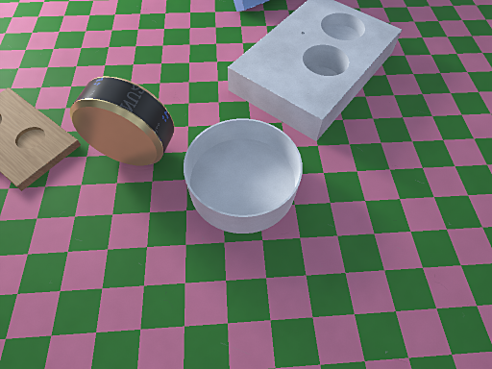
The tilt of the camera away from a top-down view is 31°.
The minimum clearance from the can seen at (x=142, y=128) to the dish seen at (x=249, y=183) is 20 mm.
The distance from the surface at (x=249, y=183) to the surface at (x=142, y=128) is 106 mm.
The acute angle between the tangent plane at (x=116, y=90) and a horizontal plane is 8°.
